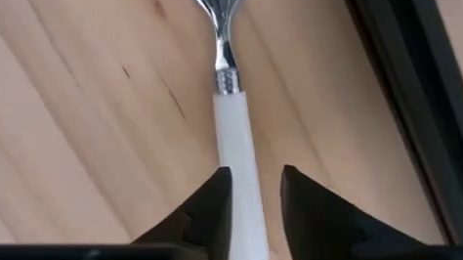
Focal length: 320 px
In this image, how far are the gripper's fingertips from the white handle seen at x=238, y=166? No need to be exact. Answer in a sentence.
It measures 2 centimetres.

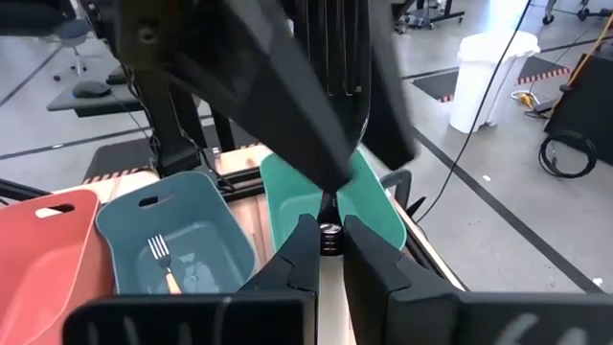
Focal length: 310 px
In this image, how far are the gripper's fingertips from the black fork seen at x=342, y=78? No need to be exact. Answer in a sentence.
It measures 5 centimetres.

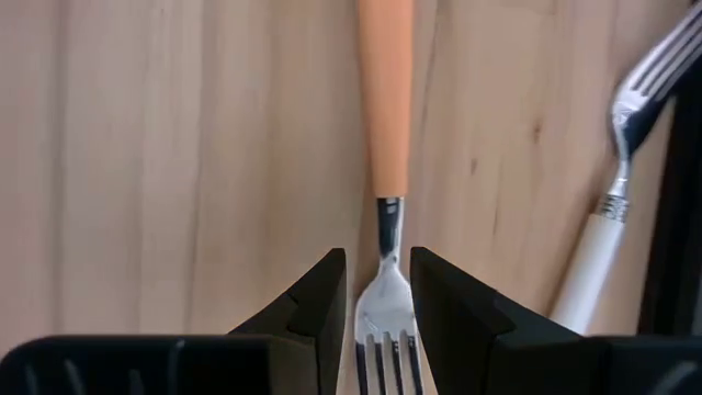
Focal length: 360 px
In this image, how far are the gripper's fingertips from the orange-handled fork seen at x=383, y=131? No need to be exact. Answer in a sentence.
It measures 4 centimetres.

